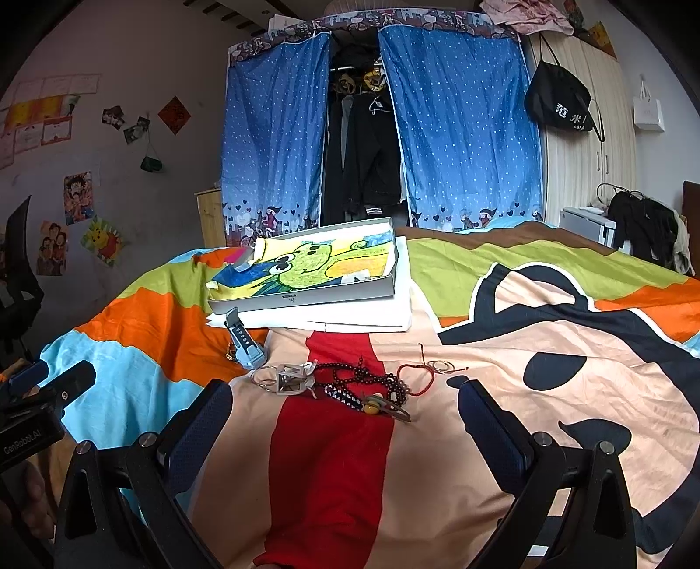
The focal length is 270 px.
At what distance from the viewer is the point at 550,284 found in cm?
39.3

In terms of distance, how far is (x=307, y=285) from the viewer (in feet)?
1.57

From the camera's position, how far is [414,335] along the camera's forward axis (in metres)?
0.39

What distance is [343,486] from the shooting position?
18.6 cm

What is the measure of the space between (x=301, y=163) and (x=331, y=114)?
0.28 m

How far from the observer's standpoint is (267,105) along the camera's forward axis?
41.07 inches

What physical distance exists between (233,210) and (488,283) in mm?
1344

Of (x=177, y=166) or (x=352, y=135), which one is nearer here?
(x=352, y=135)

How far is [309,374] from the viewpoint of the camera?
31.6cm

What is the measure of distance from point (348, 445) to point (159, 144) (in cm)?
269.4

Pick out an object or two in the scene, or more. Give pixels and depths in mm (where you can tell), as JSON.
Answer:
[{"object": "colourful bedspread", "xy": [546, 394], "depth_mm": 253}, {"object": "red cord bracelet", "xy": [422, 372]}, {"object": "shallow grey box", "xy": [306, 298], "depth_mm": 419}, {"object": "light-blue watch", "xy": [245, 345], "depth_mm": 360}, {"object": "wardrobe", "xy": [582, 174]}]

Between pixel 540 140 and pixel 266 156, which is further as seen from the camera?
pixel 266 156

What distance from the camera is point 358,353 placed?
0.36 m

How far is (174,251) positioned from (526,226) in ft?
8.39

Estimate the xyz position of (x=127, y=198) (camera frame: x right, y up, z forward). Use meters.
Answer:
(-1.756, 0.856, 1.501)

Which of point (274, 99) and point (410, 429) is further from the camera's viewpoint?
point (274, 99)

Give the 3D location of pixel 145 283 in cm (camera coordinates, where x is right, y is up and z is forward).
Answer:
(-52.9, 5.7, 56.5)

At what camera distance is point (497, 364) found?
29.9cm
